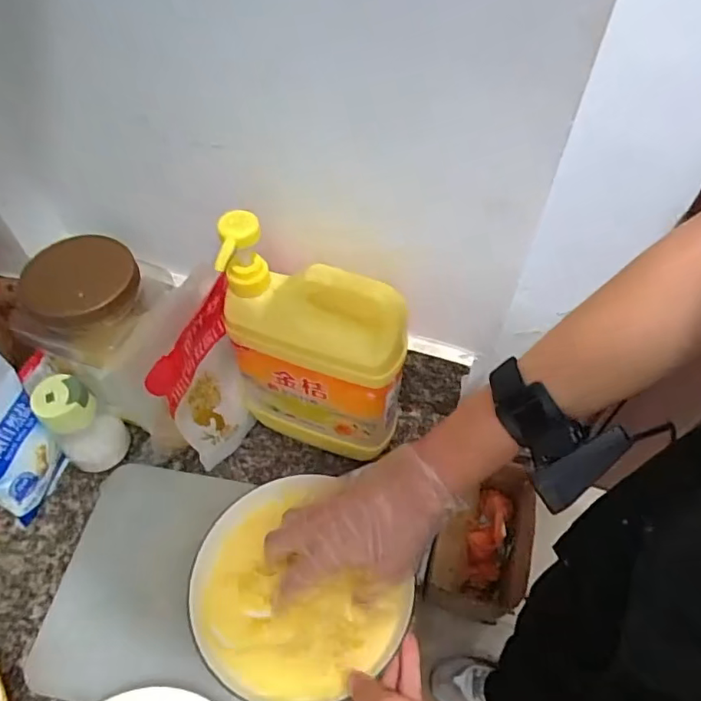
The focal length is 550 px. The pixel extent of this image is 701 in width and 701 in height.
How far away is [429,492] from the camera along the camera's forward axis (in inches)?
15.14

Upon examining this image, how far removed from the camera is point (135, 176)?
1.548 feet

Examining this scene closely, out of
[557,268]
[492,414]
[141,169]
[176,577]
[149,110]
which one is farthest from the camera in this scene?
[557,268]

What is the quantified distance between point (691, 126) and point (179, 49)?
1.883 ft

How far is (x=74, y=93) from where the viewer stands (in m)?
0.422

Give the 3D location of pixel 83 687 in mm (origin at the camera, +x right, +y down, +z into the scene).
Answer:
(-218, 275, 453)

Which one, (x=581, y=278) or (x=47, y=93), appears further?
(x=581, y=278)

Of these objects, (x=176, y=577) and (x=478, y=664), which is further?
(x=478, y=664)

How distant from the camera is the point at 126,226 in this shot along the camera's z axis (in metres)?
0.524

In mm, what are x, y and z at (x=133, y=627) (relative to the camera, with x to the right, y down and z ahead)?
(-189, 242, 485)

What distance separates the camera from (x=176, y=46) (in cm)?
34.3

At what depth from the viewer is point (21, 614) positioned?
48.0 cm

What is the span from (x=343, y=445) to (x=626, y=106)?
47.1 centimetres

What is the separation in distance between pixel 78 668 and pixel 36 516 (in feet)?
0.471

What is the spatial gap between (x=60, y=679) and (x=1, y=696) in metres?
0.079

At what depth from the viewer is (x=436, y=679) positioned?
1.099 metres

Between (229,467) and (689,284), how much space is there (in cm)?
42.4

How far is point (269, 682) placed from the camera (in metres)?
0.426

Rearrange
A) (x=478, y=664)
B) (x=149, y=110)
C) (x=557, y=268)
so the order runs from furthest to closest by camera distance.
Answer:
(x=478, y=664) > (x=557, y=268) > (x=149, y=110)

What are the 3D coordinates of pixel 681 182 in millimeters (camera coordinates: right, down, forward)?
(400, -203, 670)

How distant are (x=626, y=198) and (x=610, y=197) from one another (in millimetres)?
23

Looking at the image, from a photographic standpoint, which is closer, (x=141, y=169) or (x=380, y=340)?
(x=380, y=340)

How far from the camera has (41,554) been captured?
50.7cm
